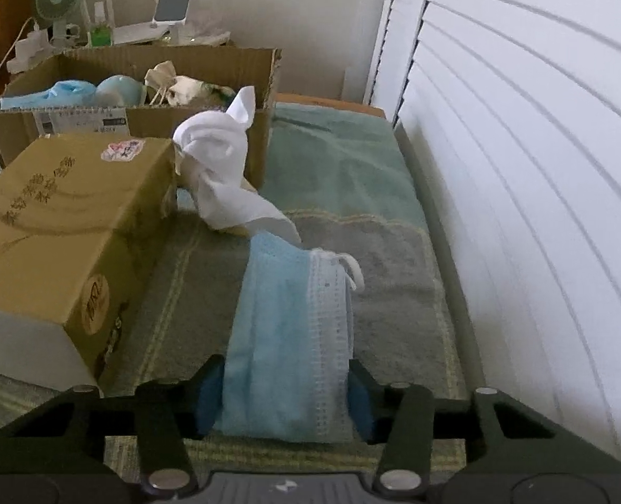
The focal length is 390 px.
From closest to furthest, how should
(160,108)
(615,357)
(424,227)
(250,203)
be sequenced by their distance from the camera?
(615,357) → (250,203) → (160,108) → (424,227)

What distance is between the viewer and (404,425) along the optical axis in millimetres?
74

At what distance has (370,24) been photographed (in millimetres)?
789

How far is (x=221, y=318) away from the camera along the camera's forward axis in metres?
0.18

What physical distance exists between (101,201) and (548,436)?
0.18 m

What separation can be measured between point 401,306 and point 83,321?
15.5 centimetres

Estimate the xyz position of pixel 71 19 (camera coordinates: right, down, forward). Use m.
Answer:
(-0.498, -0.514, 0.615)

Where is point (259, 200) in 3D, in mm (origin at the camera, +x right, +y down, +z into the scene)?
(-26, -26, 198)

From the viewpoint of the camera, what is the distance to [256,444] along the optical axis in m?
0.14

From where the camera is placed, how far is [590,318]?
123 mm

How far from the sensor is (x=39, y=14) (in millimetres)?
551

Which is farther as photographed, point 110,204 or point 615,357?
point 110,204

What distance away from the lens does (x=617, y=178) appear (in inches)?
4.51

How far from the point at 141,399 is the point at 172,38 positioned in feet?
2.57

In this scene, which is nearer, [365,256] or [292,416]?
[292,416]

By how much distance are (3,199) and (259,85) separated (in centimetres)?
25.0

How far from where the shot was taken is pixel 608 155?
0.392ft

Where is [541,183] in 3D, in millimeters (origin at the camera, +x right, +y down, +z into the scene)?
(114, -35, 168)

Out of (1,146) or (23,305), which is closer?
(23,305)

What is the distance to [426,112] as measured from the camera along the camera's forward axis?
0.35m

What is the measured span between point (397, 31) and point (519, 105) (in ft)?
1.84

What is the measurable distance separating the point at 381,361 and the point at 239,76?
0.915 feet

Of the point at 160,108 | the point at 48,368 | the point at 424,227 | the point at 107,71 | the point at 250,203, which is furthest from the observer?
the point at 107,71
